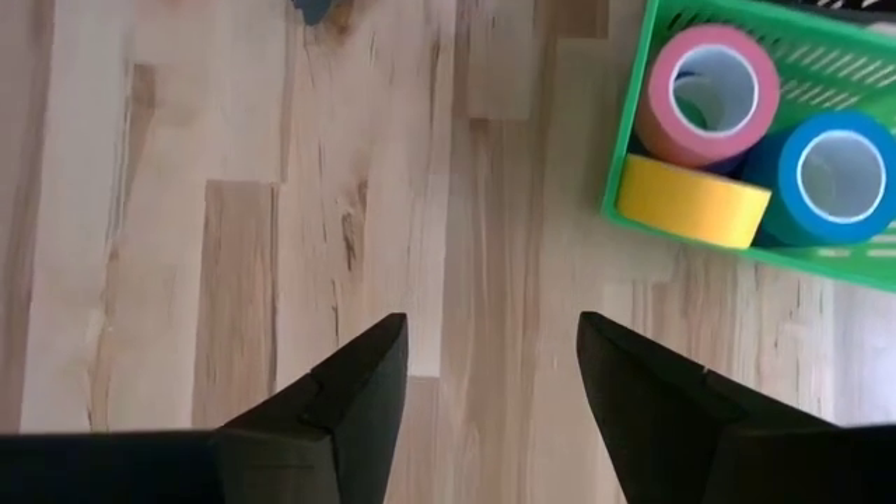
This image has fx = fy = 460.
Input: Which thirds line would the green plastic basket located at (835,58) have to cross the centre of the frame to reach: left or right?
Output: Left
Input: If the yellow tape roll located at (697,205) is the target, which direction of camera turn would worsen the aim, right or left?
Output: Left
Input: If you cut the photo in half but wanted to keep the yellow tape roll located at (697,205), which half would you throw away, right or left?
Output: Left
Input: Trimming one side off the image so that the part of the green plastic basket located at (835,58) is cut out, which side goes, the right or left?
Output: Right
